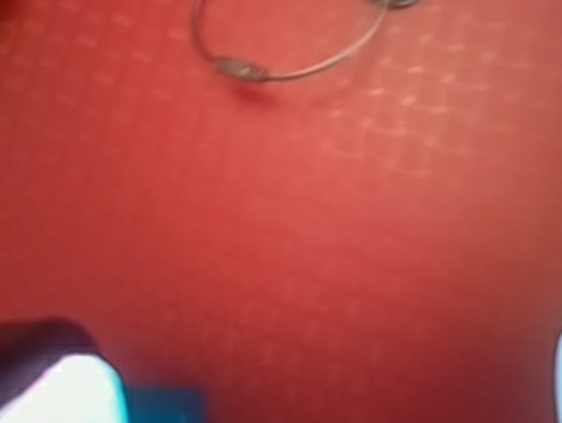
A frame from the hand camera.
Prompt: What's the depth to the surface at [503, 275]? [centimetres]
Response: 14.2 centimetres

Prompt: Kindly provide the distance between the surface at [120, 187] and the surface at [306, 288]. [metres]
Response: 0.054 metres

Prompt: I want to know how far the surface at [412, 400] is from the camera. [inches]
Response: 5.7 inches

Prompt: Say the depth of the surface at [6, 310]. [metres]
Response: 0.161 metres

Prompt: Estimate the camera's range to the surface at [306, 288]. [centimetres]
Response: 14.9 centimetres

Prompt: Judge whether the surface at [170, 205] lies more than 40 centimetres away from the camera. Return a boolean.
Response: False

